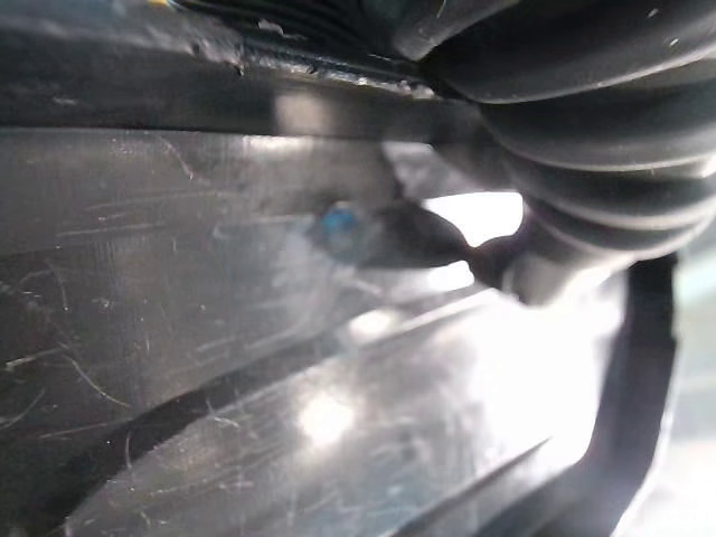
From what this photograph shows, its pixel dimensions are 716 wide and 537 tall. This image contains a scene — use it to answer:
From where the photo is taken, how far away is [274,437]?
8.1cm

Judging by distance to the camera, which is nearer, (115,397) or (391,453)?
(115,397)

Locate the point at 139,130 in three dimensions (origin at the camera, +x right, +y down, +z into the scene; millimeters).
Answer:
(-41, -26, 60)

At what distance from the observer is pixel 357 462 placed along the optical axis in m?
0.10

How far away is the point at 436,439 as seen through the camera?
0.371 feet

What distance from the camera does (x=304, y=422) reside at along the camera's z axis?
8.5 centimetres

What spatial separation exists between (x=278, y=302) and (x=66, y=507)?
53 mm

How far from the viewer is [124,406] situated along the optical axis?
0.209 ft

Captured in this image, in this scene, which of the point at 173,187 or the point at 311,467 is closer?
the point at 173,187

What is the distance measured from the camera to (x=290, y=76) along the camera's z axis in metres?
0.06

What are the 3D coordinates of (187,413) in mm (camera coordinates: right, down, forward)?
(-38, 28, 70)

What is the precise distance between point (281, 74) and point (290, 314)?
51mm

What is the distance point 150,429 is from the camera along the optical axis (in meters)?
0.07

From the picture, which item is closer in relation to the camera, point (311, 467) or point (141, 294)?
point (141, 294)

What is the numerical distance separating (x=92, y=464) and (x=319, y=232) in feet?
0.21

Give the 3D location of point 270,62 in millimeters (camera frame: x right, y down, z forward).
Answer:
(-18, -39, 61)

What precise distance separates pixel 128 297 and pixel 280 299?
0.098ft

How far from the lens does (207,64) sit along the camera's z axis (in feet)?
0.19

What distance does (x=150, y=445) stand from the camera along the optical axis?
0.219 ft

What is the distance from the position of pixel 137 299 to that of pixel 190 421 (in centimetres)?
2.8
